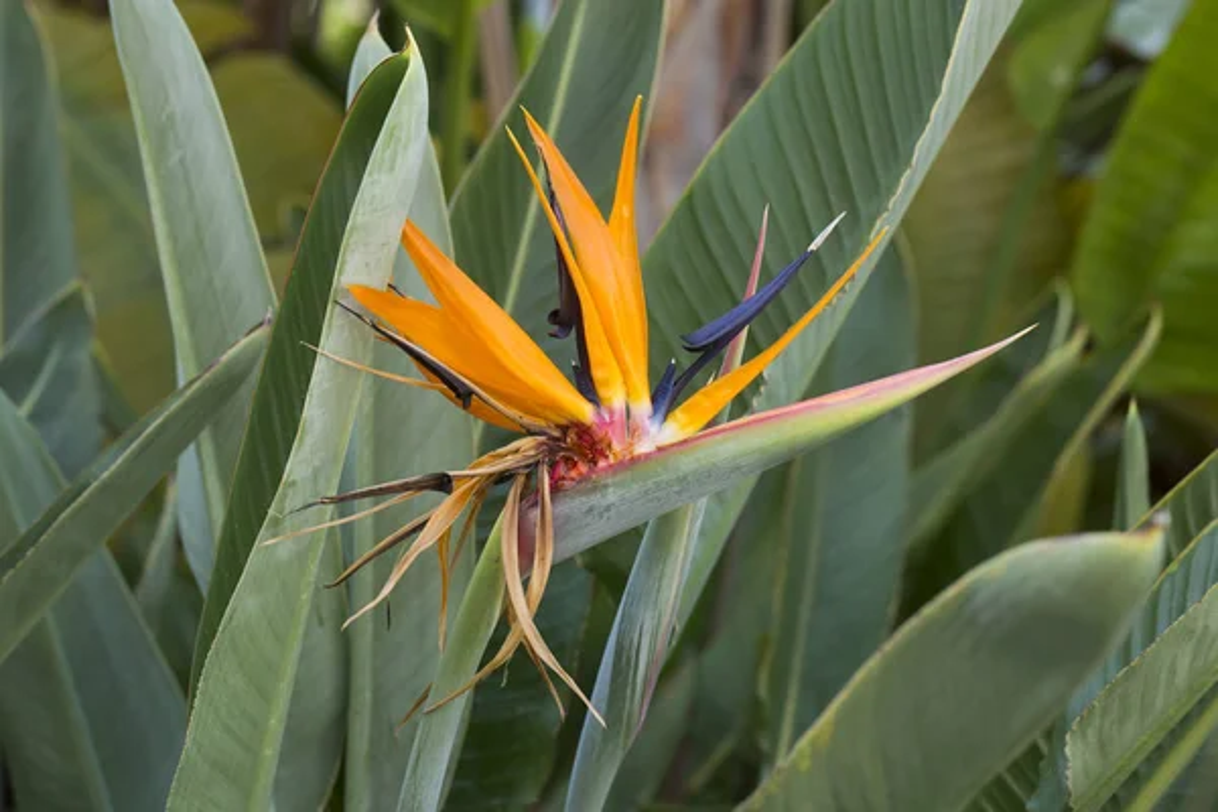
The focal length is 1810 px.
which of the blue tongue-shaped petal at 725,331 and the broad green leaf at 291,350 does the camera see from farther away That would be the broad green leaf.
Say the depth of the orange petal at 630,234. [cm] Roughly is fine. About 55 centimeters from the camera.
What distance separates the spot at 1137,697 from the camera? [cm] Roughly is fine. Looks like 61 centimeters.
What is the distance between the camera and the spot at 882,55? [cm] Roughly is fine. It's roughly 70 centimeters from the lens.
